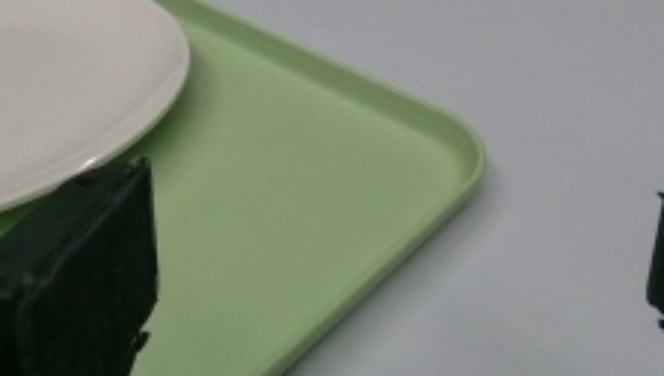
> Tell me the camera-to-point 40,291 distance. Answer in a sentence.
The estimated depth of point 40,291 from the camera is 2.6 in.
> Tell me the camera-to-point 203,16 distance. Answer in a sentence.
The estimated depth of point 203,16 from the camera is 13.3 in.
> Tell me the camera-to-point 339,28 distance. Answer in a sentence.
The estimated depth of point 339,28 from the camera is 14.0 in.
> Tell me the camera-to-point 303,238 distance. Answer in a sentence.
The estimated depth of point 303,238 from the camera is 8.9 in.
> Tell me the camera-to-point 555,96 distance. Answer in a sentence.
The estimated depth of point 555,96 from the camera is 12.2 in.
